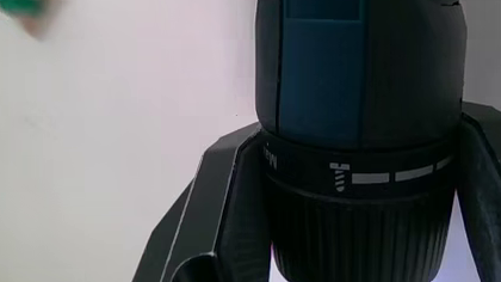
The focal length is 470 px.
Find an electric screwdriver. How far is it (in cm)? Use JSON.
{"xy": [363, 36], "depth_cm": 7.0}
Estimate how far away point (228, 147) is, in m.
0.083
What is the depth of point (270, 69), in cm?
7.8
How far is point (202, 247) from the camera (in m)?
0.062
